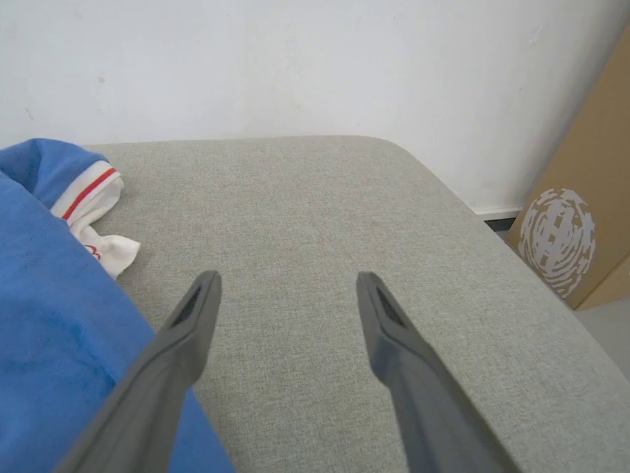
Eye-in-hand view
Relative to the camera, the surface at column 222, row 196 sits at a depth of 0.340 m.
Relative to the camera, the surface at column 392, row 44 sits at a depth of 0.583 m.
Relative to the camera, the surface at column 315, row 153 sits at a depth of 0.459 m.
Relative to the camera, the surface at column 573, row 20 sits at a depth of 0.618 m.
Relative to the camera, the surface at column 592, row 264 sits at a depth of 0.687 m.
